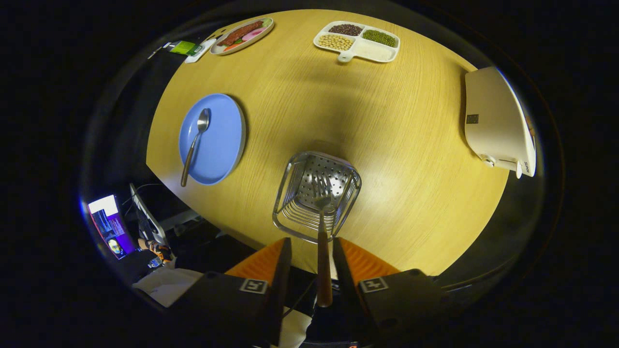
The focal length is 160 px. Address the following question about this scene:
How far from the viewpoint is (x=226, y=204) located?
302 millimetres

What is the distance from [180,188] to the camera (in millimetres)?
332

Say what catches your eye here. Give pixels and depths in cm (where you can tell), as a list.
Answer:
- spoon (195, 144): 26.8 cm
- wire cutlery holder (338, 166)
- blue plate (220, 145): 27.1 cm
- fork (323, 241)
- wooden table (411, 145): 21.5 cm

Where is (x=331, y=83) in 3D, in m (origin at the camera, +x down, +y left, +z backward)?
(-0.185, -0.031, -0.216)

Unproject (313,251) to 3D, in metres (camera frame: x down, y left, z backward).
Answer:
(0.161, 0.001, -0.287)

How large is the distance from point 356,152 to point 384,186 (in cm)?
7.7

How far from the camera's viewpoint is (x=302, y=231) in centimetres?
27.9

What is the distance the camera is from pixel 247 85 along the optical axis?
0.790 ft

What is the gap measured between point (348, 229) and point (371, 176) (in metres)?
0.114

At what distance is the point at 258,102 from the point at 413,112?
27.1 cm

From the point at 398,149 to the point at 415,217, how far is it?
14.4 centimetres

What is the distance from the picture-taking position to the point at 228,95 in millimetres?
252

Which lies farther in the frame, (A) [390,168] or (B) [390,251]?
(B) [390,251]

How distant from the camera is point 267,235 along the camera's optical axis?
0.298 m

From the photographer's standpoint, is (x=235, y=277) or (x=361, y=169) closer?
(x=235, y=277)

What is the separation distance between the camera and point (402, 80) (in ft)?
0.620

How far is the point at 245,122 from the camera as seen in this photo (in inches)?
10.13

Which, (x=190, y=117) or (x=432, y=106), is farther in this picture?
(x=190, y=117)
